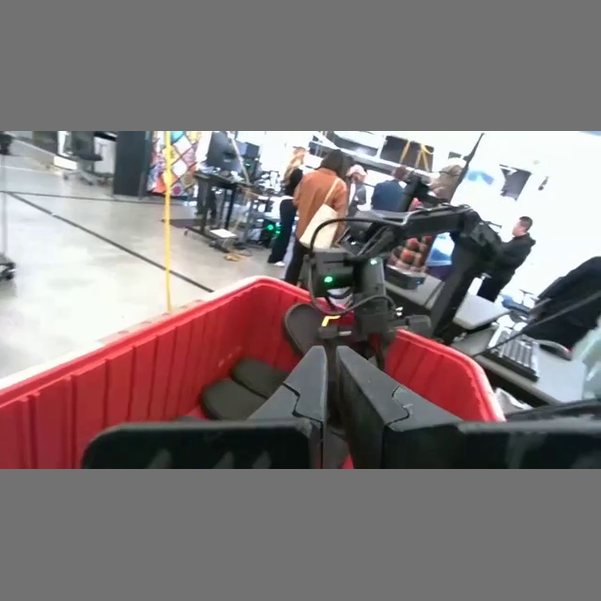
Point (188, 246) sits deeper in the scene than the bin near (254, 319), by 3.44 m.
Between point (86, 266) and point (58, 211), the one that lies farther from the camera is point (58, 211).
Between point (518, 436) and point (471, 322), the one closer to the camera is point (518, 436).
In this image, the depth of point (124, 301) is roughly 2.43 m.
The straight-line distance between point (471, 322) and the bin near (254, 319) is 0.80 m.
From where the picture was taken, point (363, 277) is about 0.49 m away.
